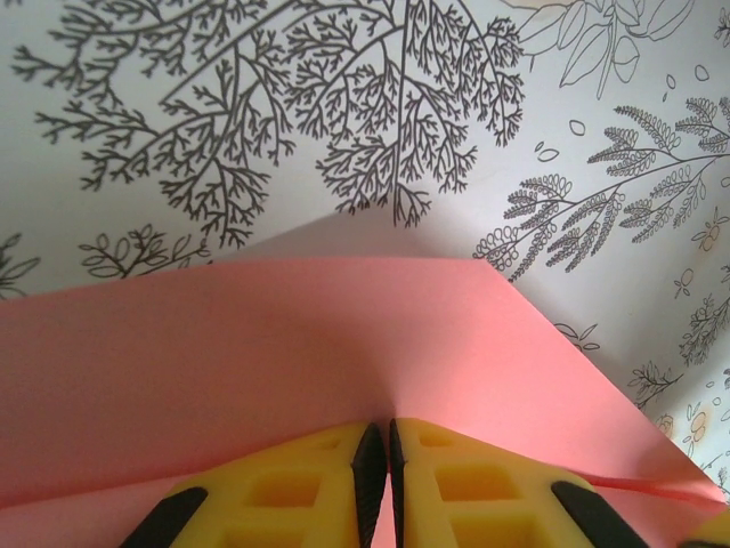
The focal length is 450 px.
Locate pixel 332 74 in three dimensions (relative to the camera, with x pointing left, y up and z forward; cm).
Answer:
(0.6, 3.2, 7.1)

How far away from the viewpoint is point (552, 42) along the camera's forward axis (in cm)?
9.0

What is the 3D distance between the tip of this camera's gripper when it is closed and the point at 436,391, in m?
0.02

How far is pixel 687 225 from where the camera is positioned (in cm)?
12.8

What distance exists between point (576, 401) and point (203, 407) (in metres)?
0.10

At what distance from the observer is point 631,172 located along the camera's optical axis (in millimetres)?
111

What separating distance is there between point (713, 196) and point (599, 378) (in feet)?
0.22

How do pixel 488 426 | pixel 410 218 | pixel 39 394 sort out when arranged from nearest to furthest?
pixel 39 394, pixel 410 218, pixel 488 426

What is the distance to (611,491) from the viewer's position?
0.419ft

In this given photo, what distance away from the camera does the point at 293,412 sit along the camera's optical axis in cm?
8.1

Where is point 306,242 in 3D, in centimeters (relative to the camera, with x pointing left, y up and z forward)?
(1.1, 0.5, 7.5)

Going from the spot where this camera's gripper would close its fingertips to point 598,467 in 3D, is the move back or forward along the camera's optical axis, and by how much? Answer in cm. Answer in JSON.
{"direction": "forward", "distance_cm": 3.5}

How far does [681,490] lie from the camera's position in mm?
127

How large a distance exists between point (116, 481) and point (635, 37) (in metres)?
0.14

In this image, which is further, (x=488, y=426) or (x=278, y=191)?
(x=488, y=426)

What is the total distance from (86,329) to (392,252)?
51 mm

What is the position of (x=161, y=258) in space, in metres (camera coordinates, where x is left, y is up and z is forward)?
(0.031, 0.002, 0.065)

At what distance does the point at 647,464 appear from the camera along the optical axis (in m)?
0.13

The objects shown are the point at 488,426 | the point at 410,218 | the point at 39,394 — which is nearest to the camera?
the point at 39,394

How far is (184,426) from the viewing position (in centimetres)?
7.2

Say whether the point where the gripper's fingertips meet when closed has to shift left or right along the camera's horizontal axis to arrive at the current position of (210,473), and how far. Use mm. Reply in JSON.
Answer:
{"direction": "left", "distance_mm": 26}

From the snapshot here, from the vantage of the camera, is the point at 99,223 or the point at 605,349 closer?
the point at 99,223

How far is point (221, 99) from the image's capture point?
0.211 ft

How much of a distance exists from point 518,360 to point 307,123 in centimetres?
7.3

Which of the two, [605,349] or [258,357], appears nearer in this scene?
[258,357]

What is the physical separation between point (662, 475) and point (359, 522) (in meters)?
0.11

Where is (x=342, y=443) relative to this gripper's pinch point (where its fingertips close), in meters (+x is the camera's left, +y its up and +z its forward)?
(0.006, 0.005, -0.017)
